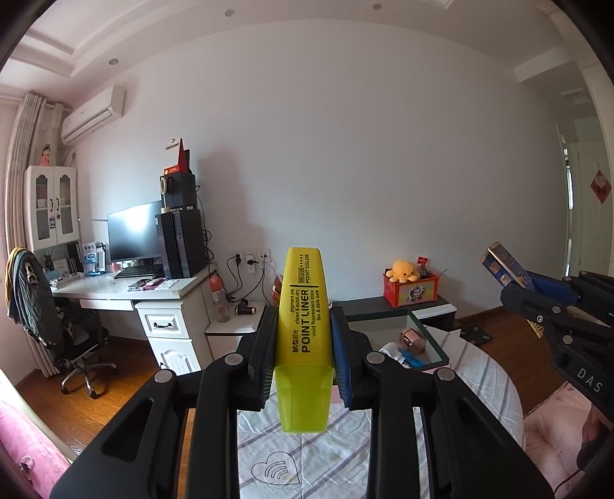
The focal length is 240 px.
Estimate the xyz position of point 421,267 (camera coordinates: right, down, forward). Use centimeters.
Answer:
(81.9, 10.3, 146.4)

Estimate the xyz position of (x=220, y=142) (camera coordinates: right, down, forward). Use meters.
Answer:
(-0.536, -0.728, 1.374)

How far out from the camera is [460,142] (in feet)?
4.47

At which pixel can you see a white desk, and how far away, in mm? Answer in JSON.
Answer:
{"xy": [126, 291], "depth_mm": 1016}

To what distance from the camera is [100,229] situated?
147.6cm

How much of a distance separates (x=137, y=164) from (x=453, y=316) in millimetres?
2427

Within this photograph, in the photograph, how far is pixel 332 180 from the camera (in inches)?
56.04

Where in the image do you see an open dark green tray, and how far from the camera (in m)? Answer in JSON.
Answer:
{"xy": [434, 342], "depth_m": 0.404}

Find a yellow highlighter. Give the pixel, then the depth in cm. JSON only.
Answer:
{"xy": [304, 306], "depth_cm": 11.0}

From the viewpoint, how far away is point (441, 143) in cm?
137.0

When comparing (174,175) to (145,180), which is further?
(145,180)

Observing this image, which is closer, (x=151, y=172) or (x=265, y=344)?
(x=265, y=344)

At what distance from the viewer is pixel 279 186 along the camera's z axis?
1.43m

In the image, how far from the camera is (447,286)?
1550 mm

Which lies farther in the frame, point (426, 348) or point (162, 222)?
point (162, 222)

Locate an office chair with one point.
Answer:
(72,337)

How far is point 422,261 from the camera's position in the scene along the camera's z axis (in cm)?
148.3

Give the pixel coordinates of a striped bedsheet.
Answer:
(326,461)

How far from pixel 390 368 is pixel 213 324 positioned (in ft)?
4.47

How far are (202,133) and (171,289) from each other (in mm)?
1050

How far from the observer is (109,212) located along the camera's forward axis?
4.741ft

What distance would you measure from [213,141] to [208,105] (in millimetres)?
298
